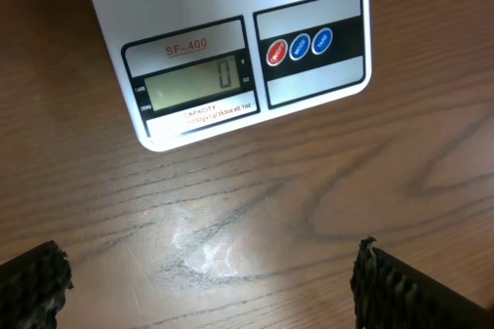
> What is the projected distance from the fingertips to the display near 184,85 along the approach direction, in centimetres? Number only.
10.3
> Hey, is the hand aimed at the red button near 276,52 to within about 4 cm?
No.
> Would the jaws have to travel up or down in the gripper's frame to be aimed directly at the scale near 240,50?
up
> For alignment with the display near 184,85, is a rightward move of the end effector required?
No.
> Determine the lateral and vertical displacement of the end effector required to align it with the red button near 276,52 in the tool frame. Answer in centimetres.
3.7 to the right; 4.4 up
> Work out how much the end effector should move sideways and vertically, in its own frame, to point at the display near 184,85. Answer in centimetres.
1.6 to the left; 2.9 up
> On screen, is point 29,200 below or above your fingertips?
Above.
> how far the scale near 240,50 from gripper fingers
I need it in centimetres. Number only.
12.3
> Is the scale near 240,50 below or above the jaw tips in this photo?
Above.
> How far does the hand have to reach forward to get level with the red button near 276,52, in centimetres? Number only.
11.8
